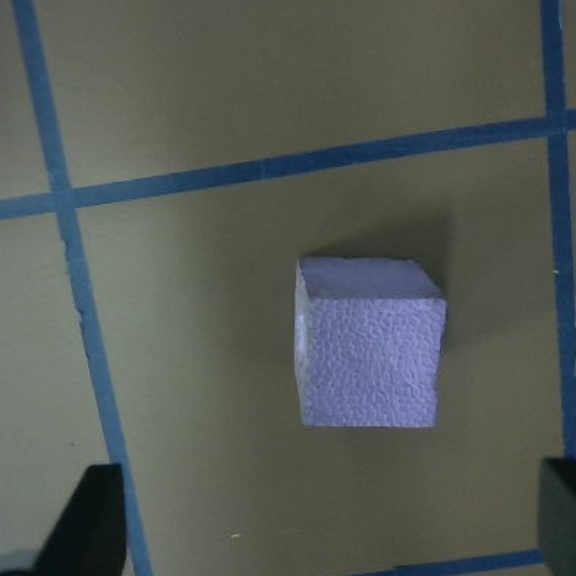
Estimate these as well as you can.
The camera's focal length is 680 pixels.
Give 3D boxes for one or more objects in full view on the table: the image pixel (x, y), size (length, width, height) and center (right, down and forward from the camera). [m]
1. purple foam cube: [368, 331]; [0.059, 0.059, 0.065]; [0.033, 0.020, 0.316] m

